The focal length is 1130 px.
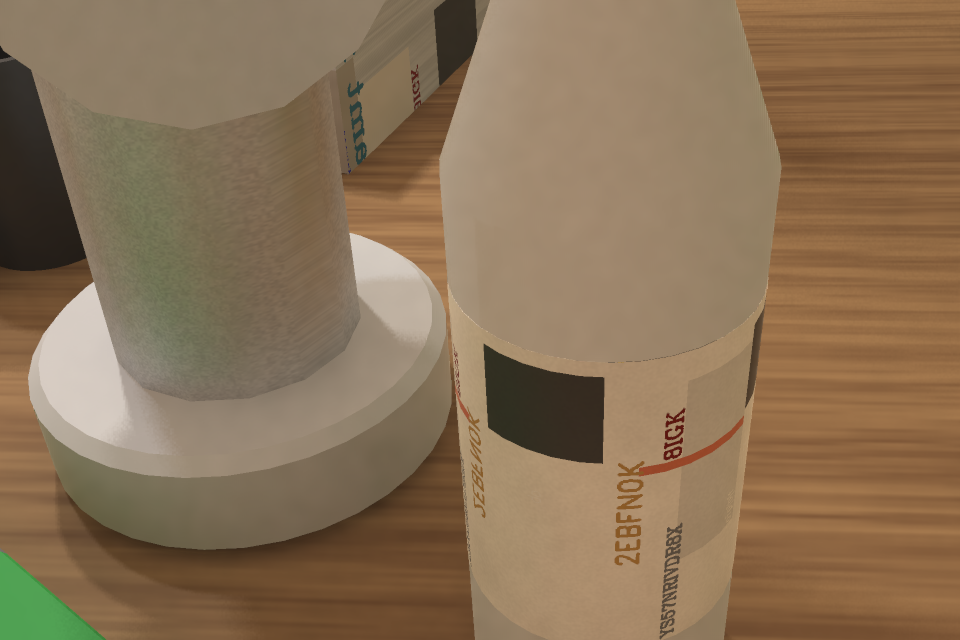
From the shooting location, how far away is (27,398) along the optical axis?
1.228 feet

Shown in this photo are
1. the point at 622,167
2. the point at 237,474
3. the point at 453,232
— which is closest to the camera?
the point at 622,167

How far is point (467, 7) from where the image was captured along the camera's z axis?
22.57 inches

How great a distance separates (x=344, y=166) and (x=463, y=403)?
28.7cm

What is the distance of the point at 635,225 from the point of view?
6.90 inches

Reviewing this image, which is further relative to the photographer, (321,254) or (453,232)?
(321,254)

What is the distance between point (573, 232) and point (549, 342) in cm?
2.2

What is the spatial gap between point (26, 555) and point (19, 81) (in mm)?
167

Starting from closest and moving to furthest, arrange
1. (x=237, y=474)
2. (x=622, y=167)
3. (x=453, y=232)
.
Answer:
1. (x=622, y=167)
2. (x=453, y=232)
3. (x=237, y=474)

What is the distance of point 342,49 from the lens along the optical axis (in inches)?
10.05

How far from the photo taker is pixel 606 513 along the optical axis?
0.689 ft

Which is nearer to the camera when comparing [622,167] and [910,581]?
[622,167]

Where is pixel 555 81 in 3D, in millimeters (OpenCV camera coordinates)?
(11, -36, 172)

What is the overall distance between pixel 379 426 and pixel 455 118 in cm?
13.4

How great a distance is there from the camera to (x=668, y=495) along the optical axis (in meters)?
0.210

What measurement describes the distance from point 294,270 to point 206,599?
9.1 cm

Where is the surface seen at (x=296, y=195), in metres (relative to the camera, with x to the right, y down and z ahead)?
(-0.047, -0.032, 0.291)

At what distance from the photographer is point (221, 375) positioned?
0.308m

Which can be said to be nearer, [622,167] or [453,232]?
[622,167]

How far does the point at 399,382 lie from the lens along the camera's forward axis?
12.47 inches

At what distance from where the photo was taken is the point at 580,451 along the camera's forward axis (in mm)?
202

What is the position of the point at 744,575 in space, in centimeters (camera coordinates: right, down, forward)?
(7.0, 6.8, 29.9)

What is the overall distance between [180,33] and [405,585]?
0.152m
